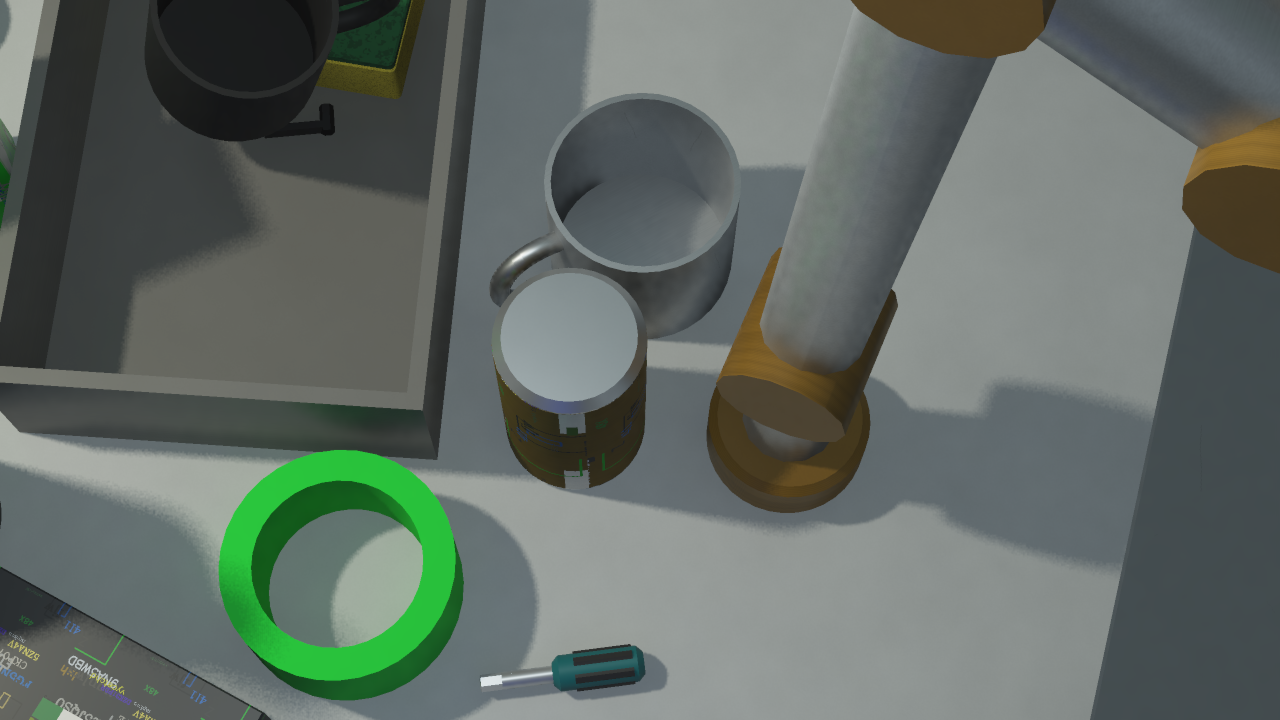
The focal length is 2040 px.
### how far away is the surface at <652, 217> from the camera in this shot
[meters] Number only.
1.007

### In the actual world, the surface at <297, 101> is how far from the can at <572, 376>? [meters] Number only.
0.204

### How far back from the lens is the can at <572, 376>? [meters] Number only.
0.853

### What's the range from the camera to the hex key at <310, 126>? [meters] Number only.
1.016

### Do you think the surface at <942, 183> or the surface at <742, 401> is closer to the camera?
surface at <742, 401>

